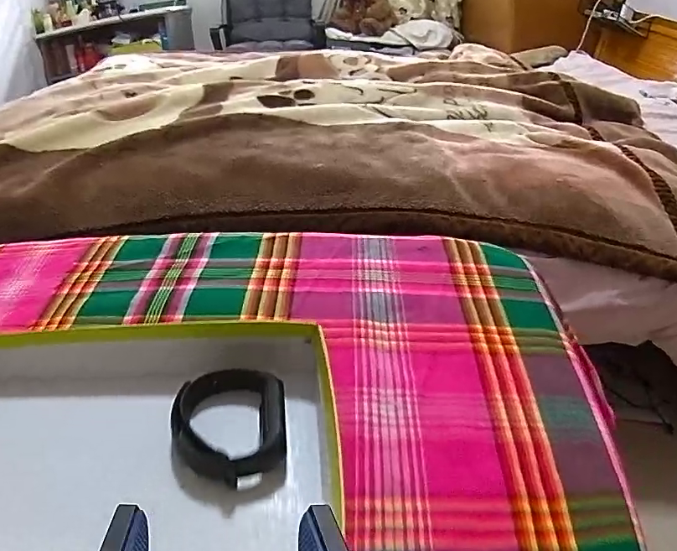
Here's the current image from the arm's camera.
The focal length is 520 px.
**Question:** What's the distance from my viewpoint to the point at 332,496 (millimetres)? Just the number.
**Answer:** 184

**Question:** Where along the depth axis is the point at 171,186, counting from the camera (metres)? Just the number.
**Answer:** 0.701

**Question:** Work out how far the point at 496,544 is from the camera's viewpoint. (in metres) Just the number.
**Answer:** 0.190

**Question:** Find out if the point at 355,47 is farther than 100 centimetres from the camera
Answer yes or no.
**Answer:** yes

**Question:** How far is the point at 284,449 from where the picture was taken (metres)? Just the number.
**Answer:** 0.212

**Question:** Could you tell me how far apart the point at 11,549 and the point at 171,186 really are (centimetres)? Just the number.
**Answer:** 59.8

